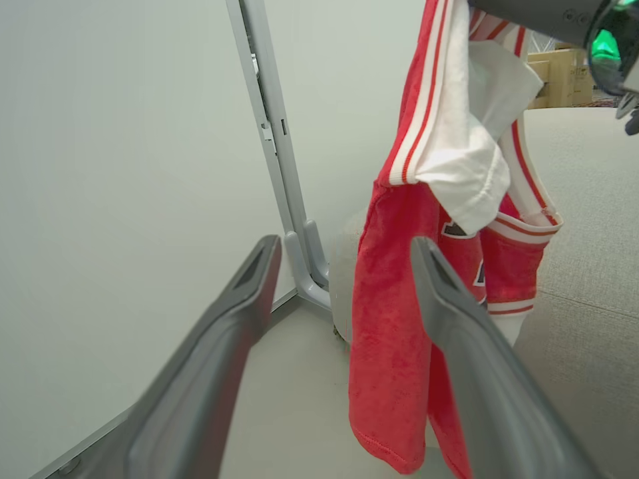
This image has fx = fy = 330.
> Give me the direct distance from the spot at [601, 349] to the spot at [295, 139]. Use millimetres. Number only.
717
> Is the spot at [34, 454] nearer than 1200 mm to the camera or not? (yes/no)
yes
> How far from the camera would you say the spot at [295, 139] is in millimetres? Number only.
817
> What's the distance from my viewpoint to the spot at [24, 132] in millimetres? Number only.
478
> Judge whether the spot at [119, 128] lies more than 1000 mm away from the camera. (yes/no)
no
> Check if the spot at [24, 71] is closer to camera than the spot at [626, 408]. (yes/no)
no
